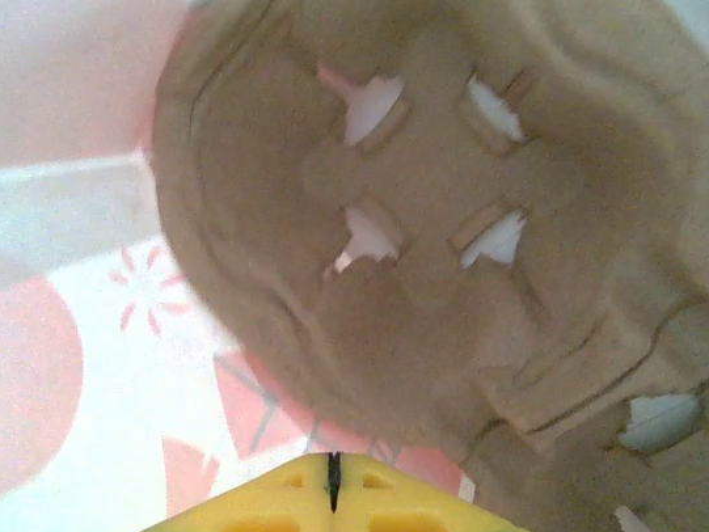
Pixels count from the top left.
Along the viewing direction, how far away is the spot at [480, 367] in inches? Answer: 6.0 inches.
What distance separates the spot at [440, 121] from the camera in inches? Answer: 5.9 inches.
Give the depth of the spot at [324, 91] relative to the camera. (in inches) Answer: 6.3 inches.
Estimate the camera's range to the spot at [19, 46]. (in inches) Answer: 7.0 inches.
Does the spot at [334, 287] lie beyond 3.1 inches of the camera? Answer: Yes.
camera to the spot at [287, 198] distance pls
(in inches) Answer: 6.7 inches.
